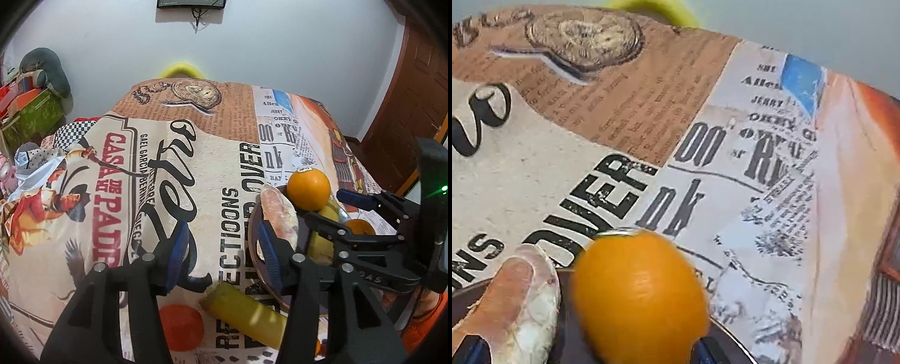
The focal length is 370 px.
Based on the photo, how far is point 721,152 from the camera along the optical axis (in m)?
0.300

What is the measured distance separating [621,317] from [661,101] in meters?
0.253

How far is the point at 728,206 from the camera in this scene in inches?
10.10

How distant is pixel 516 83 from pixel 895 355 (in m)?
0.352

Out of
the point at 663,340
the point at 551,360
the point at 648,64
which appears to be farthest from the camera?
the point at 648,64

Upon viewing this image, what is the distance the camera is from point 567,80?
1.107 feet

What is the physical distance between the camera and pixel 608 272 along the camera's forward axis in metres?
0.134

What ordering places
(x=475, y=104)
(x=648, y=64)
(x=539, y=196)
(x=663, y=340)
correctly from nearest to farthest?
(x=663, y=340), (x=539, y=196), (x=475, y=104), (x=648, y=64)

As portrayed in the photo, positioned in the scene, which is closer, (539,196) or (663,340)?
(663,340)

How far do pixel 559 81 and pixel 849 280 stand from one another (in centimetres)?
29.0

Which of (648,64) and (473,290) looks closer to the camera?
(473,290)

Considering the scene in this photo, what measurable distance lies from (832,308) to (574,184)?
188 millimetres

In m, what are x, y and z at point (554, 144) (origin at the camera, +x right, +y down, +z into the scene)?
(-0.094, -0.031, 0.281)

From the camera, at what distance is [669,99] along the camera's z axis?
1.145 ft

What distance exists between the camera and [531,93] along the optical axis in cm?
30.4

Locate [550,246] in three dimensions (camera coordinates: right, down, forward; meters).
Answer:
(-0.073, 0.037, 0.208)

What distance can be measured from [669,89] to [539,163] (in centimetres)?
15.6

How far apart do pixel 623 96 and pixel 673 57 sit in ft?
0.317

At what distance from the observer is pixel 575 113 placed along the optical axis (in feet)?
1.019

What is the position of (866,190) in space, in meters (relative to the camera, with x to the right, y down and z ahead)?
(0.156, 0.000, 0.277)

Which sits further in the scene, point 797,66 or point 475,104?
point 797,66

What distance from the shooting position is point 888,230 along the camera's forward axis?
25.3 centimetres

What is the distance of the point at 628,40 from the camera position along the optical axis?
404mm
